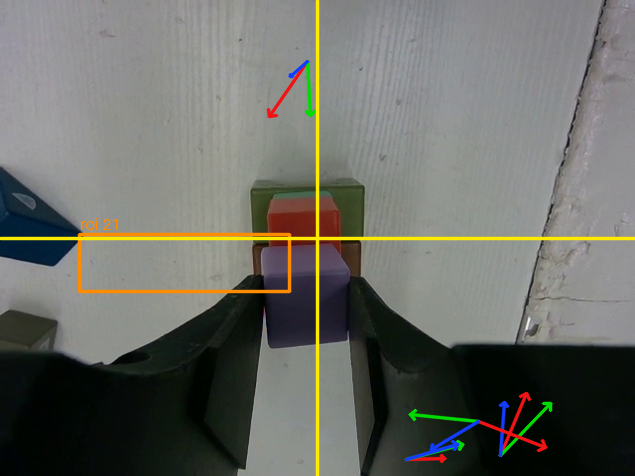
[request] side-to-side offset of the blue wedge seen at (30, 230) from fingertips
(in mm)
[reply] left 147
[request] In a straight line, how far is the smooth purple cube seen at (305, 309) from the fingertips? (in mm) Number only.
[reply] 7
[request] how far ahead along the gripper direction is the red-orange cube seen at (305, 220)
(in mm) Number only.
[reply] 31
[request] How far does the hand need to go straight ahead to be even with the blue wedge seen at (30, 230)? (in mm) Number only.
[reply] 60
